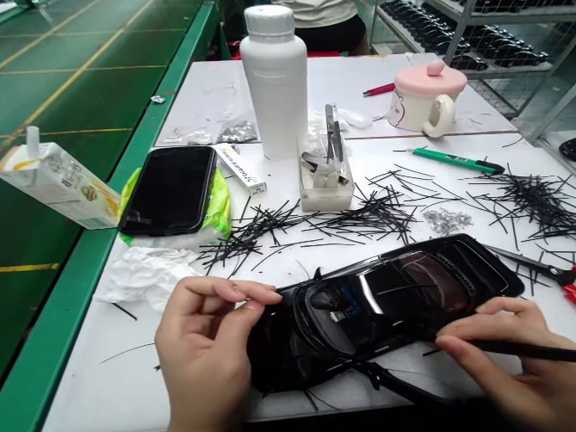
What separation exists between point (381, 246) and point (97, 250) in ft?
1.050

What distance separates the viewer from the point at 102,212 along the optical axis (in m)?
0.340

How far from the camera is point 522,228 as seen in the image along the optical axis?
0.933 ft

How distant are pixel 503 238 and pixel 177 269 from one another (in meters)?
0.338

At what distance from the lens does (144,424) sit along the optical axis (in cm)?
18.8

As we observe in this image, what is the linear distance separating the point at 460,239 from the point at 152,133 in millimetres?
522

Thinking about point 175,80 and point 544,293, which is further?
point 175,80

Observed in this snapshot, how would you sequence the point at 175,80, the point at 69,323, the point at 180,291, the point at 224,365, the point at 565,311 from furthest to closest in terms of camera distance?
the point at 175,80, the point at 69,323, the point at 565,311, the point at 180,291, the point at 224,365

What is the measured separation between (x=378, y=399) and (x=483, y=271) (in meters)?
0.158

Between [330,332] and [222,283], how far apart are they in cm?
9.5

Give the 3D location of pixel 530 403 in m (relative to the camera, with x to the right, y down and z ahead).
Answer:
(0.130, 0.132, 0.113)

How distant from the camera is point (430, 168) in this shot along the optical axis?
378mm

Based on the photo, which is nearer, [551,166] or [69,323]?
[69,323]

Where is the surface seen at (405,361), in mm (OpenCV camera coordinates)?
(96, 157, 193)

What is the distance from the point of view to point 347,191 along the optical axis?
0.306 metres

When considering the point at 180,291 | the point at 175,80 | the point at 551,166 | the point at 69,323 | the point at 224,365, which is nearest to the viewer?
the point at 224,365

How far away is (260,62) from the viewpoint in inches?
12.35

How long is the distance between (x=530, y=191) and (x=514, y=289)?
22.5cm

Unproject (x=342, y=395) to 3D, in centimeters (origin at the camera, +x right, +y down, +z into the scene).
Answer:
(4.1, 18.2, 17.9)

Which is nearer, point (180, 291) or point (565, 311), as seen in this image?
point (180, 291)

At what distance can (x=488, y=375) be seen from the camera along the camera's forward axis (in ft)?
0.415

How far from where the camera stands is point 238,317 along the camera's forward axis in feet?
0.504

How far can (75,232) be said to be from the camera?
1.199 feet
